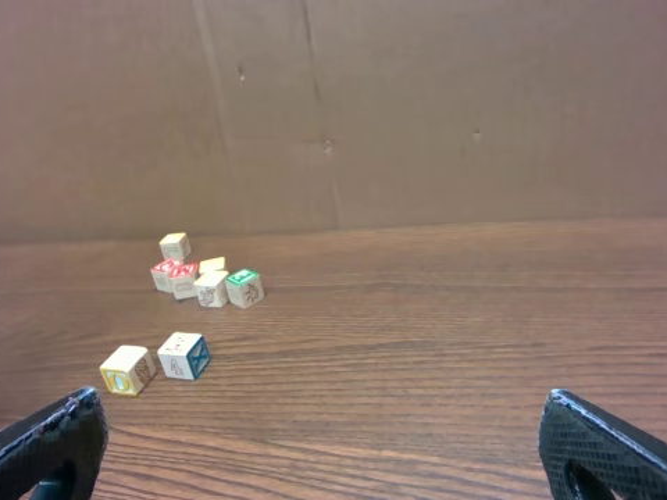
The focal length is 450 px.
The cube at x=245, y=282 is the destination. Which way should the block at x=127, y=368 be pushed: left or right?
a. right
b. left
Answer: a. right
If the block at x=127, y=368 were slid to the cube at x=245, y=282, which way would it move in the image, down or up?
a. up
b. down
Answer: a. up
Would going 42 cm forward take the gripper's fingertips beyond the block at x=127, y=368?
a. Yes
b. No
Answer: a. Yes
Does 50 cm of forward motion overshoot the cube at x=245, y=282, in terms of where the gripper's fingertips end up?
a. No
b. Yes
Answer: b. Yes
